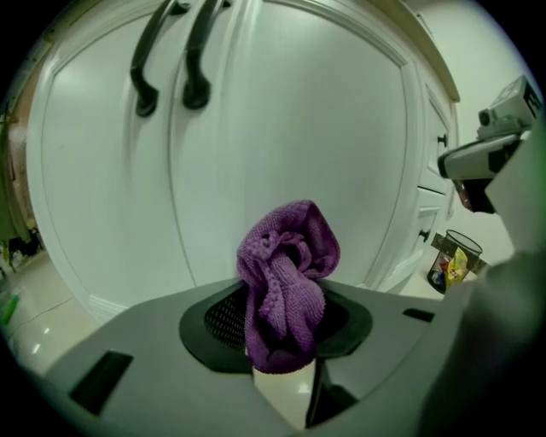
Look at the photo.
> I'm checking: the point at (370, 111) further than 52 mm from the camera? Answer yes or no.
Yes.
> Judge whether the point at (387, 150) lies more than 50 mm away from the camera. Answer yes or no.
Yes.
> Looking at this photo, what's the depth of the point at (293, 113)?
78 mm.
> What distance separates the point at (391, 188) from the point at (198, 235)?
214 mm.
> If you stretched a string from the point at (293, 113) straight to the point at (199, 272), how long would it be?
154 mm.
> the camera and the point at (204, 125) more than 40 mm apart? Answer yes or no.
Yes.
